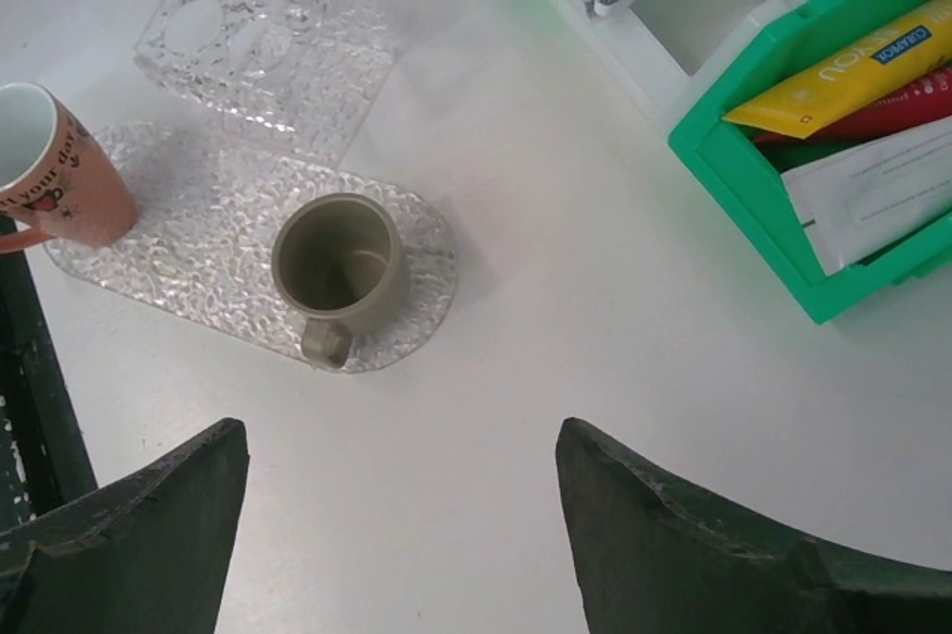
lateral correction for the brown mug near (32, 171):
left
lateral correction for the grey mug near (340, 262):
left
lateral correction for the yellow toothpaste tube near (907, 48):
right
forward reach from the jaw tips to the brown mug near (32, 171):
0.199 m
forward gap from the jaw tips along the gripper's axis to the yellow toothpaste tube near (907, 48):
0.208 m
